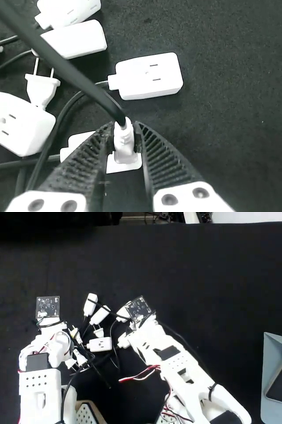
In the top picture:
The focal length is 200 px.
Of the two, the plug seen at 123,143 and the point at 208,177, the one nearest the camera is the plug seen at 123,143.
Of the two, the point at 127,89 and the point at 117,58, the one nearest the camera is the point at 127,89.
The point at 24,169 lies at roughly 5.7 in from the camera.
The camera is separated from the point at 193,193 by 3.1 in.
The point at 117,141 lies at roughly 4.6 in from the camera.
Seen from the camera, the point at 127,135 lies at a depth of 4.6 in.
